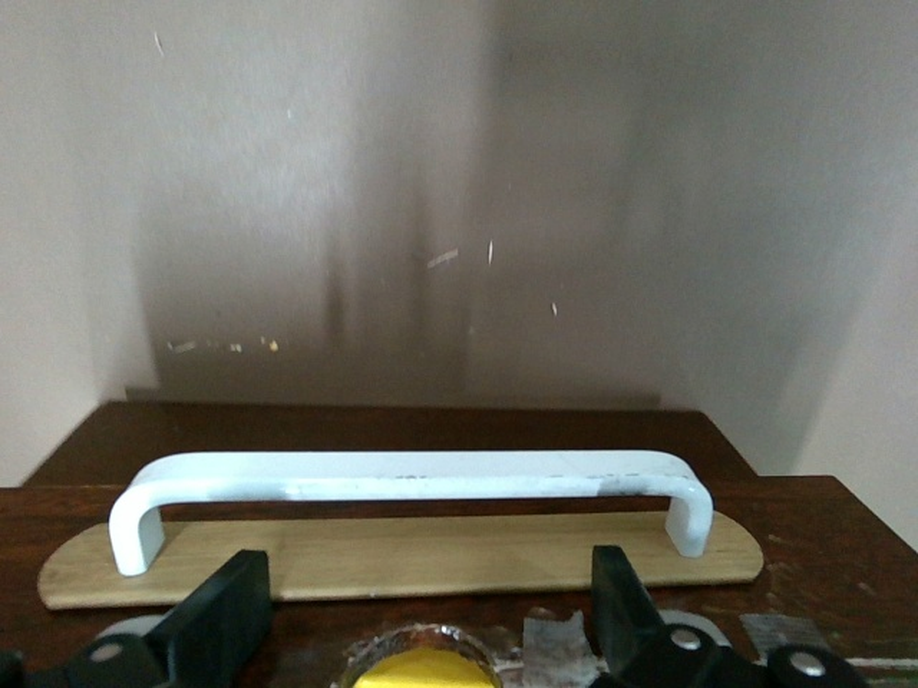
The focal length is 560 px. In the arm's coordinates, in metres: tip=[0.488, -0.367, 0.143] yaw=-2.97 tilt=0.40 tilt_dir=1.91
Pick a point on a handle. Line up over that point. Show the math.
Handle: pixel (416, 473)
Going straight down, the gripper lands at: (428, 560)
Offset right in the picture ≈ -0.001 m
Offset up in the picture ≈ 0.029 m
Picture right, in the arm's axes = (cos(yaw), sin(yaw)) = (cos(-2.97), sin(-2.97)) = (-0.985, -0.171)
Picture up, in the arm's axes = (-sin(yaw), cos(yaw)) = (0.171, -0.985)
Move = offset right * picture right + offset up * picture up = -0.001 * (-0.985, -0.171) + 0.029 * (0.171, -0.985) = (0.006, -0.028) m
Goal = tip + move = (0.488, -0.367) + (0.006, -0.028) = (0.494, -0.395) m
Distance to move = sqrt(0.006^2 + (-0.028)^2) = 0.029 m
Lined up to begin with (within 0.02 m)? 0.029 >= 0.02, so no
